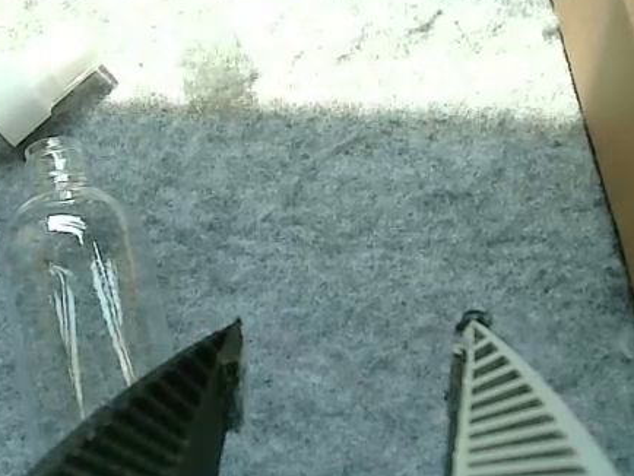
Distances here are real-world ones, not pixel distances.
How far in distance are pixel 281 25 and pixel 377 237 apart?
0.258ft

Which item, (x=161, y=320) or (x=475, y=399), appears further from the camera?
(x=161, y=320)

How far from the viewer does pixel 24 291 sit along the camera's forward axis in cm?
20.2

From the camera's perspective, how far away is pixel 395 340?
0.645 feet

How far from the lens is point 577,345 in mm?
196

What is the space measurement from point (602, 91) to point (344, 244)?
8.4 centimetres

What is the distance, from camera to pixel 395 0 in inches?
8.73

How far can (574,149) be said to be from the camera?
0.209 meters

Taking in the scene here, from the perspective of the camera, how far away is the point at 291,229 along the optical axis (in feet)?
0.671

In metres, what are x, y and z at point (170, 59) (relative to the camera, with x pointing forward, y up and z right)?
(0.219, 0.060, -0.049)

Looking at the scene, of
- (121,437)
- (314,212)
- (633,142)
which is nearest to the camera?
(121,437)

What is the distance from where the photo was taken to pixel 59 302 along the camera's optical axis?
0.658 feet

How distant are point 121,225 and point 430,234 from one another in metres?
0.096

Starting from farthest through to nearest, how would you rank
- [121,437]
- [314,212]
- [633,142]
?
1. [314,212]
2. [633,142]
3. [121,437]

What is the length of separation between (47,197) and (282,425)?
0.104m

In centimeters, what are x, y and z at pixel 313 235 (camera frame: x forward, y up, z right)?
(20.4, 0.1, -0.1)

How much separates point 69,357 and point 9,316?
2.4cm

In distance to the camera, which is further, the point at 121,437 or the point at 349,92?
the point at 349,92

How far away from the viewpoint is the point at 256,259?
20.3 cm

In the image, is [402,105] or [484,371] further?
[402,105]

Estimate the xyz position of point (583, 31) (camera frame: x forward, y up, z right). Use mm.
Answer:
(202, 60, 78)

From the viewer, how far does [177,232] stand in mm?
205

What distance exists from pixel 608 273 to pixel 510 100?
6.0 centimetres
